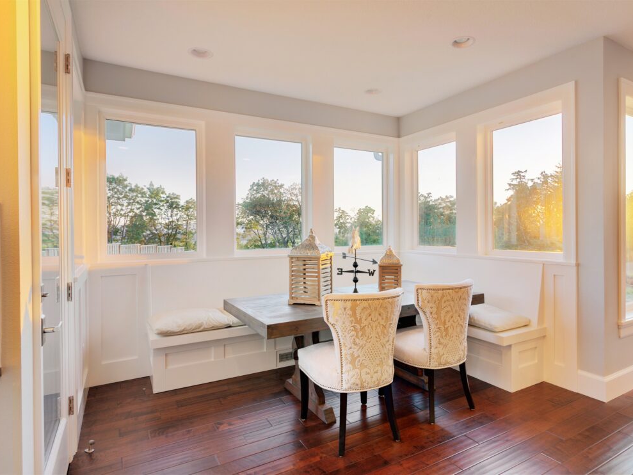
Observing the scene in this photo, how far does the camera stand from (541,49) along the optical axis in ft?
9.48

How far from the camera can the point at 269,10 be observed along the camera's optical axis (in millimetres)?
2378

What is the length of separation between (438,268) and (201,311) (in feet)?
8.22

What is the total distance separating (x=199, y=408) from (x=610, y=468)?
2.48 m

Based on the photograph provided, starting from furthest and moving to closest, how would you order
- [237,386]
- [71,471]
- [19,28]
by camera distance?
[237,386] → [71,471] → [19,28]

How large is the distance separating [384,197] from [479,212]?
1.33 meters

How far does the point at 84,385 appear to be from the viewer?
2781mm

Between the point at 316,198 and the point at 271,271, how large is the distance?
0.95 m

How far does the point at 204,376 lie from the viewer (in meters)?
3.08

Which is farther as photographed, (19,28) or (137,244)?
(137,244)

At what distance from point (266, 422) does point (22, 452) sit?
1.52 metres

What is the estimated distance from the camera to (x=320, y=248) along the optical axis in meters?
2.66

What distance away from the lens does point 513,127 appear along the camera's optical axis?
342 centimetres

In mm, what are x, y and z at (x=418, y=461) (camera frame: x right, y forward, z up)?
(552, 2012, -1215)

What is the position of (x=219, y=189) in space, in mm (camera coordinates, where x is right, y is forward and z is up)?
(-933, 3587, 458)

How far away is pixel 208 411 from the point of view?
103 inches

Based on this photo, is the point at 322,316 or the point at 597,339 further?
the point at 597,339

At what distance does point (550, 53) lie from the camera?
2.95 meters

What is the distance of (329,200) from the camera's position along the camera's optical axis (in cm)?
420

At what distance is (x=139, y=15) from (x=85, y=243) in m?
1.76

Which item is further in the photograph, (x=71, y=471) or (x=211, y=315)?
(x=211, y=315)

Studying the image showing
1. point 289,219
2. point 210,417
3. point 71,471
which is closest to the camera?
point 71,471

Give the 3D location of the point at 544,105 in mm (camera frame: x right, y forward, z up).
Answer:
(1917, 3105, 1103)
